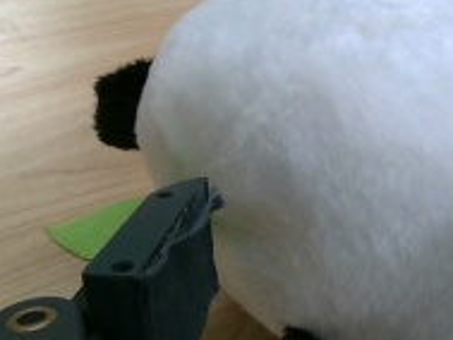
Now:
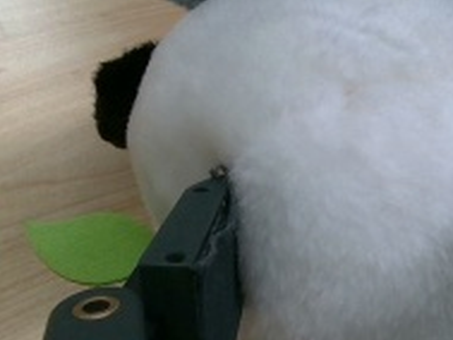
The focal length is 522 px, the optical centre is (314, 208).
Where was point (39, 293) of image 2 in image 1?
[58, 271]
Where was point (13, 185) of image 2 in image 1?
[32, 173]
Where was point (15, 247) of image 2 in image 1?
[35, 229]
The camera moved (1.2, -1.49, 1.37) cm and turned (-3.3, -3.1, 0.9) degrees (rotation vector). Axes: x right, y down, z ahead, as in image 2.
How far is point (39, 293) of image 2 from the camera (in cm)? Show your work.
Same point in image 1: (58, 271)
Lens distortion: small
With the camera's turn undone = (58, 271) rotated by (3.3, 3.1, -0.9) degrees = (94, 243)
Shift in x = 94 − 39 = 55 px
Pixels from centre = 94 − 314 = -220 px
Depth = (focal length × move right − pixels from centre × move ahead) / shift = (522 × 1.2 − (-220) × 1.37) / 55 = (626.4 − (-301.4)) / 55 = 927.8 / 55 = 16.9 cm
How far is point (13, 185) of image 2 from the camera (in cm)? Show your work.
Same point in image 1: (32, 173)
Lens distortion: small
With the camera's turn undone = (32, 173) rotated by (3.3, 3.1, -0.9) degrees = (65, 148)
Shift in x = 65 − 13 = 52 px
Pixels from centre = 65 − 314 = -249 px
Depth = (focal length × move right − pixels from centre × move ahead) / shift = (522 × 1.2 − (-249) × 1.37) / 52 = (626.4 − (-341.13)) / 52 = 967.53 / 52 = 18.6 cm
